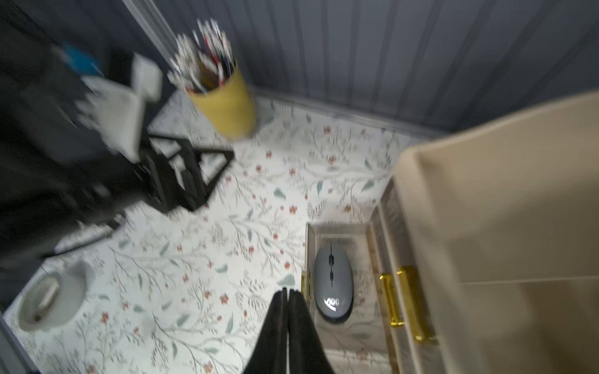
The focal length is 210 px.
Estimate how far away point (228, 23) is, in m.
0.479
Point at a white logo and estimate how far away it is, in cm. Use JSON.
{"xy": [331, 301], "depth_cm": 31.3}
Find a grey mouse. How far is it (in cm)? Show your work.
Position in the image: (333, 279)
Endpoints: (313, 283), (353, 283)
Size in pixels = 353 − 313 = 40 px
True size ≈ 6.1 cm
Depth = focal length × true size / size in pixels = 210 × 6.1 / 40 = 32.0 cm
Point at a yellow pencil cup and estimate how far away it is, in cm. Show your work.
Position in the image: (227, 107)
Endpoints: (209, 119), (251, 97)
Size in pixels = √((251 − 209)² + (119 − 97)²) = 47 px
True size ≈ 10.0 cm
Depth = focal length × true size / size in pixels = 210 × 10.0 / 47 = 44.7 cm
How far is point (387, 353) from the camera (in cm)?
30.8
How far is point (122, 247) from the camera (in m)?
0.475
